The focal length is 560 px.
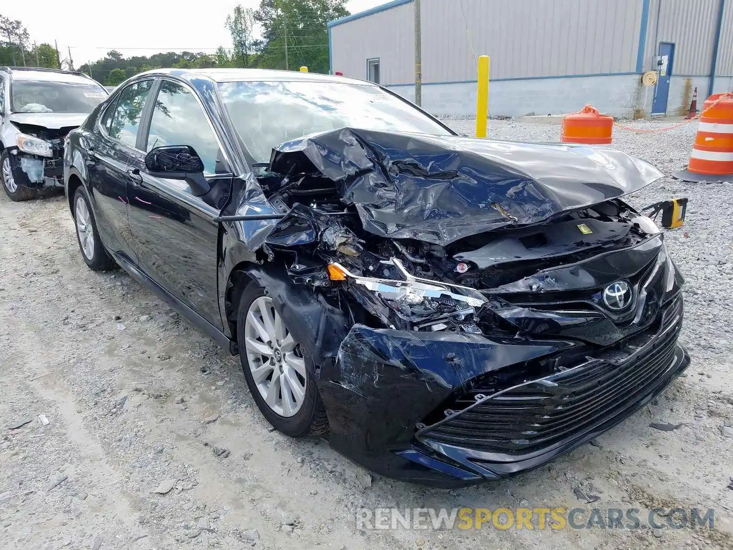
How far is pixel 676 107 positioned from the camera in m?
19.1

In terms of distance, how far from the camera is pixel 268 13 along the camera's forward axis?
74312 mm

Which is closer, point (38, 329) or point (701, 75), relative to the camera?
point (38, 329)

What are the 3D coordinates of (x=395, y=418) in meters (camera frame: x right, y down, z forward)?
(0.11, 0.53, 2.07)

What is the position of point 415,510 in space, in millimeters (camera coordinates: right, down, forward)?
(200, 967, 2295)

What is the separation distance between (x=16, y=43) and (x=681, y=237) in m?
88.5

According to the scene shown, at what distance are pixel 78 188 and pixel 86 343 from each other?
1.88 m

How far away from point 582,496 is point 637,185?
4.62 ft

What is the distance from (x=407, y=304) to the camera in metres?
2.11

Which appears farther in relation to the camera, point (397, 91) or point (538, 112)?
point (397, 91)

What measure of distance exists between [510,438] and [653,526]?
69 cm

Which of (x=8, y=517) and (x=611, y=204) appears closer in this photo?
(x=8, y=517)

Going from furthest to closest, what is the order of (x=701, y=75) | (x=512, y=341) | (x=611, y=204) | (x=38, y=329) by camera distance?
(x=701, y=75), (x=38, y=329), (x=611, y=204), (x=512, y=341)

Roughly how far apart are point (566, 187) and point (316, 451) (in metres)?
1.65

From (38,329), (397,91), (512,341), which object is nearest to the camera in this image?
(512,341)

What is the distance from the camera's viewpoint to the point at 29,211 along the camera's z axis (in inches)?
308

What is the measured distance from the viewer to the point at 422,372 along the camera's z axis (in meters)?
1.98

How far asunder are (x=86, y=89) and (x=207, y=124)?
7780 millimetres

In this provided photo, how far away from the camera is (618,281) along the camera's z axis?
2240mm

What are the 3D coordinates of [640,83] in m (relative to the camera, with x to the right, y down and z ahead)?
(8.58, -5.99, 17.52)

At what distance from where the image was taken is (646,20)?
16.9m

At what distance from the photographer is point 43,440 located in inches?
110

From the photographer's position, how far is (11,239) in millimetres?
6453
